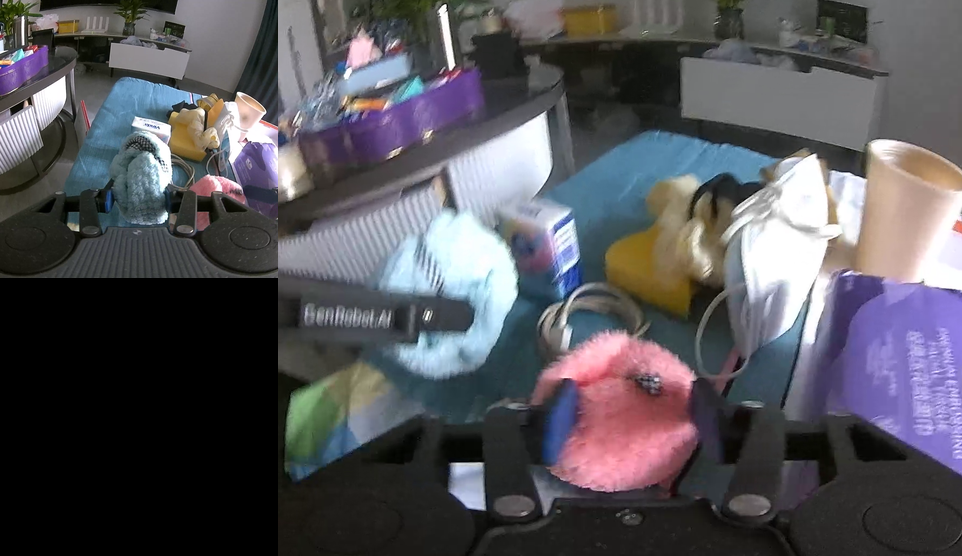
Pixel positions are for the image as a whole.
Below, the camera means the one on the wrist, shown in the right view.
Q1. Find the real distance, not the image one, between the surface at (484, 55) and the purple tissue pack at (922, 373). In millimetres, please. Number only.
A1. 792

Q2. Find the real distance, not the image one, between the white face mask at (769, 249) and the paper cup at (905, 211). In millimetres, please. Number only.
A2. 103

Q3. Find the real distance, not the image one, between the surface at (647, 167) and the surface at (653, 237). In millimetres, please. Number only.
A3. 182

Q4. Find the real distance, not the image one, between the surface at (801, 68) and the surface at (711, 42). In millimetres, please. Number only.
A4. 273

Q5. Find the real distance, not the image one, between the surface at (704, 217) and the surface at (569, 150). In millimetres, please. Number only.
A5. 608

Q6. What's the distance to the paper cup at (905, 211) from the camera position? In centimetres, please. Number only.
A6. 20

